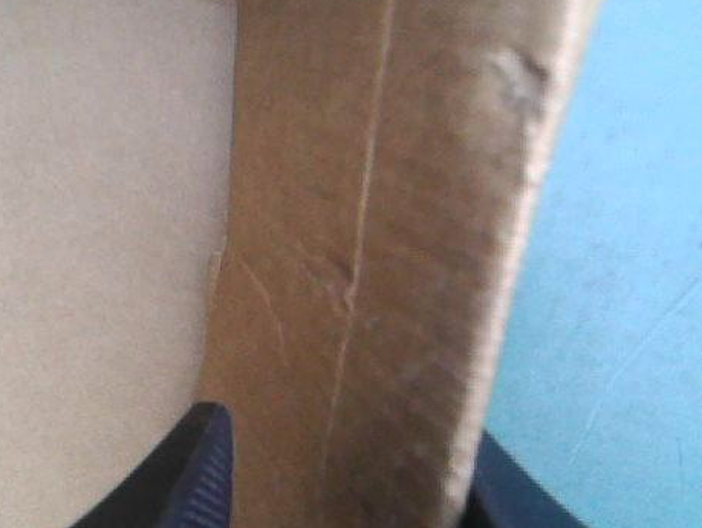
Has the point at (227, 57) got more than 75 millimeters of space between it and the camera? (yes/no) yes
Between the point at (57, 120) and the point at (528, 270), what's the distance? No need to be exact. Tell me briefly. roughly 127 millimeters
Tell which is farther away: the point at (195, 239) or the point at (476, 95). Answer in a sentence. The farther one is the point at (195, 239).
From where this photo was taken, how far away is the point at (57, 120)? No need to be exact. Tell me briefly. Somewhere near 190 millimeters.
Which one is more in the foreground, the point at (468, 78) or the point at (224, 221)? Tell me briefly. The point at (468, 78), it seems.
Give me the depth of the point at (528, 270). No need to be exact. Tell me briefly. About 200 millimeters.
